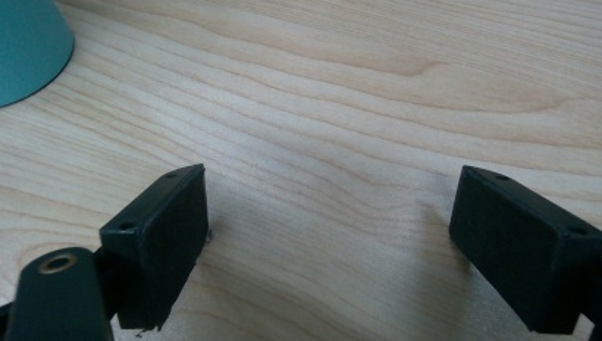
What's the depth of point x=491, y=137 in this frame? ~12.0 centimeters.
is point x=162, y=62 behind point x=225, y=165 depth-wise Yes.
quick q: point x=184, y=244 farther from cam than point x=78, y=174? No.
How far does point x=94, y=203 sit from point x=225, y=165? ~4.6 centimeters.
